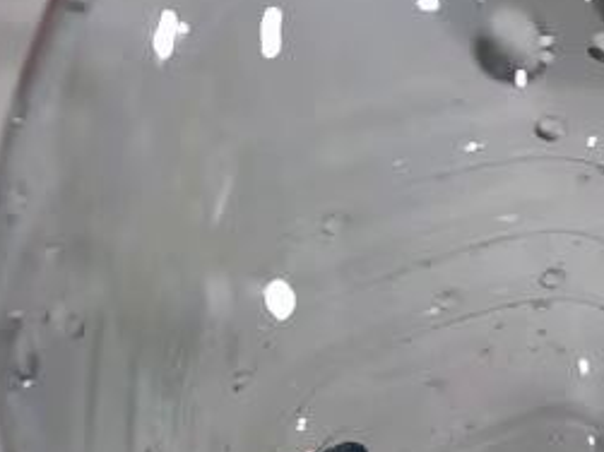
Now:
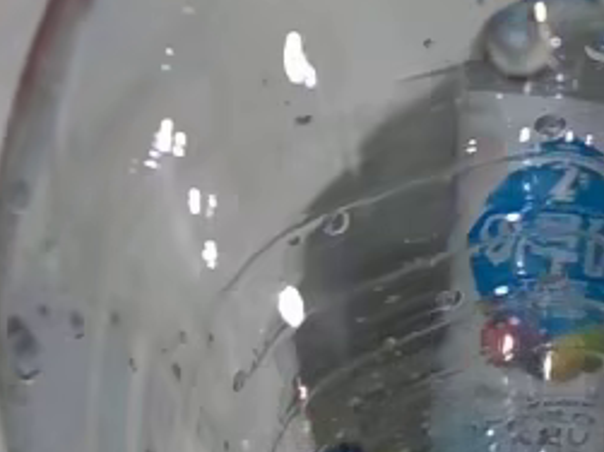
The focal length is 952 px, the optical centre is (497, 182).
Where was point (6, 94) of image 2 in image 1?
out of view
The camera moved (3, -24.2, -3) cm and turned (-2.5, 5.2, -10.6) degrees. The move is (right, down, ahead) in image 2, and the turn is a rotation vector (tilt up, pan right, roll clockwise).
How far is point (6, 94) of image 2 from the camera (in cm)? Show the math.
Same point in image 1: out of view, so can't triangulate
Estimated depth ≈ 67.8 cm
